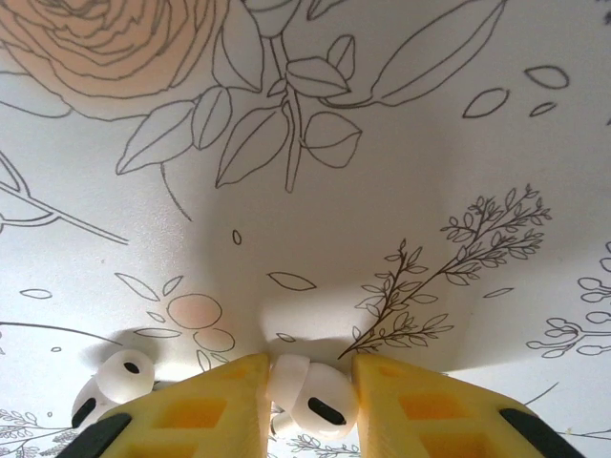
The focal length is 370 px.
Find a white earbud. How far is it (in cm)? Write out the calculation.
Location: (317, 396)
Edges: (310, 434), (315, 363)
Size in the image = sqrt((315 - 310)^2 + (434 - 363)^2) = 71 px
Real size: about 1.6 cm
Distance from the camera = focal length * real size / size in the image = 370 * 1.6 / 71 = 8.3 cm
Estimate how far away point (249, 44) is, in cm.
5.2
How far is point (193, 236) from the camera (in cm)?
7.2
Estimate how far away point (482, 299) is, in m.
0.078
